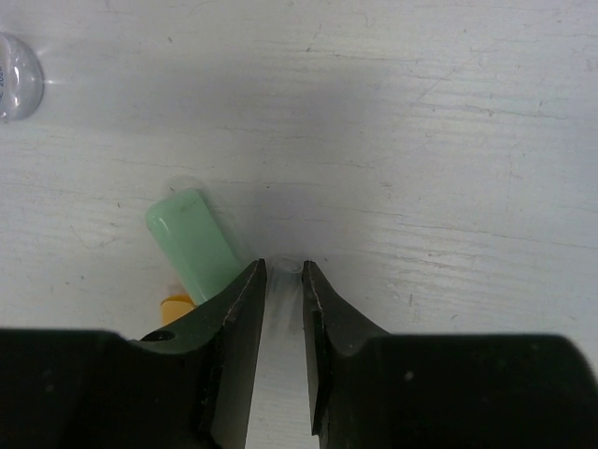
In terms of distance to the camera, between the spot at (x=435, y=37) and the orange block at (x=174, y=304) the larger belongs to the orange block at (x=174, y=304).
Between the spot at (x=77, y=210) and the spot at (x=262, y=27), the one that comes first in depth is the spot at (x=262, y=27).
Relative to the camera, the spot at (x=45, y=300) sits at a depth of 17 centimeters.
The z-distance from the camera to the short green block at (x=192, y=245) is 14 centimeters.
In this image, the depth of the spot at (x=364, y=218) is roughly 14 centimeters.
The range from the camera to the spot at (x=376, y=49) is 12 centimeters.
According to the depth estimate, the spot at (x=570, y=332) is 15 centimeters from the camera.
